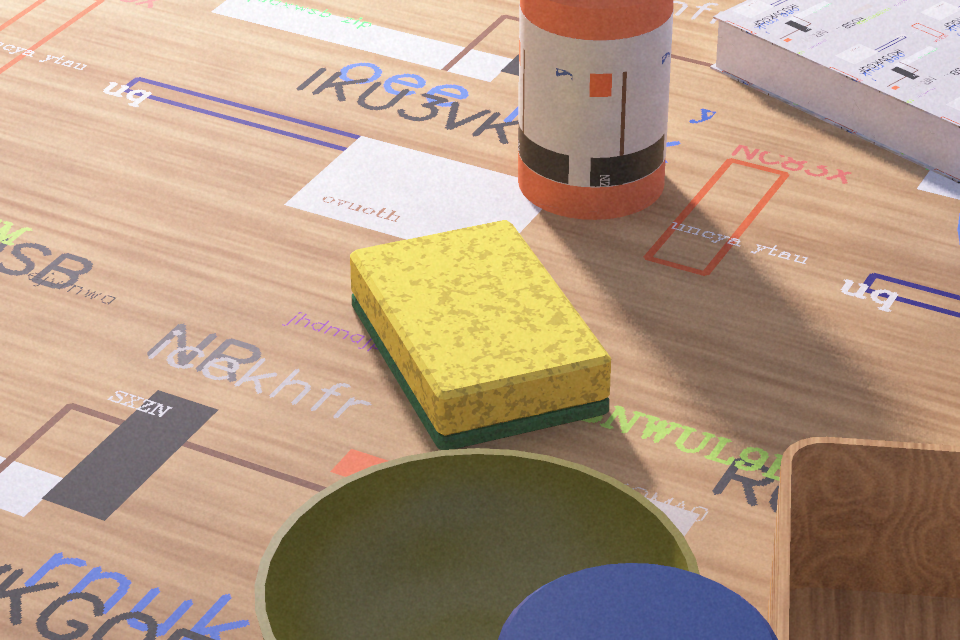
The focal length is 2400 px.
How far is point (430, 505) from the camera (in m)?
0.76
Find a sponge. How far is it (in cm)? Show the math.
Location: (479, 334)
Opposite edges: (382, 354), (575, 310)
Apparent size = sqrt((575 - 382)**2 + (354 - 310)**2) = 198 px
Physical size ~ 7.2 cm
Distance from the camera = focal length * physical size / apparent size = 2400 * 7.2 / 198 = 87.3 cm
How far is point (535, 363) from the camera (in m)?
0.83
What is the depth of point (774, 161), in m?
0.99
